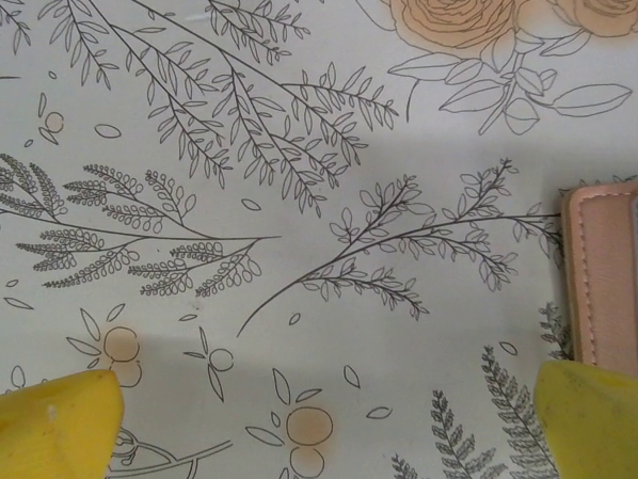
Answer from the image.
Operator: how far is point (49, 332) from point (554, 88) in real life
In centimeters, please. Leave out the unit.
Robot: 15.8
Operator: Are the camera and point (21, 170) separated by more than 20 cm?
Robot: nope
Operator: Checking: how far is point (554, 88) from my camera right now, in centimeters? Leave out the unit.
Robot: 11.1
